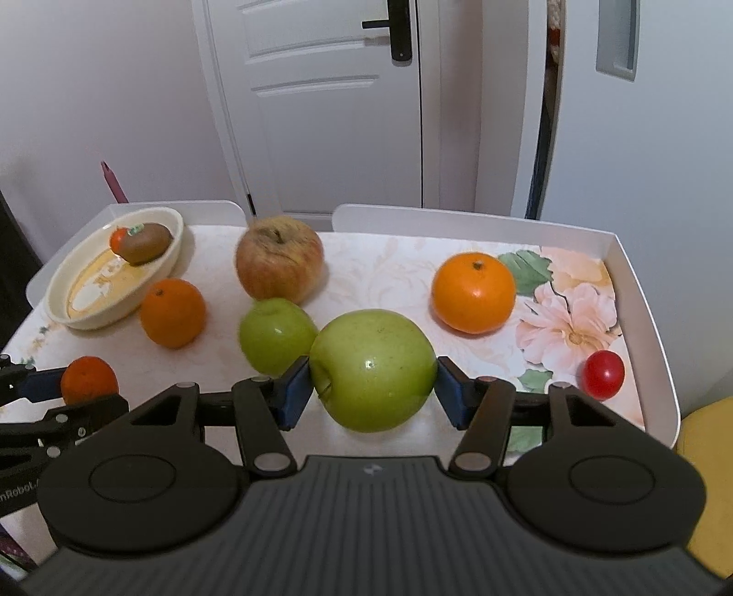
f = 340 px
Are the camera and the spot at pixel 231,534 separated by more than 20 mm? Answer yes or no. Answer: Yes.
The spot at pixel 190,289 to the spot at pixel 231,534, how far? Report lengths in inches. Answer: 9.7 in.
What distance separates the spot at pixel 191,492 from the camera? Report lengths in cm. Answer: 4.4 cm.
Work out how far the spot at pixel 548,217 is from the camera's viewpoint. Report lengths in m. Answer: 0.346 m.
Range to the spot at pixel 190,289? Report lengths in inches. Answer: 9.7 in.
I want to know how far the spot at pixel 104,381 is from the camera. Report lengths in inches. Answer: 5.6 in.
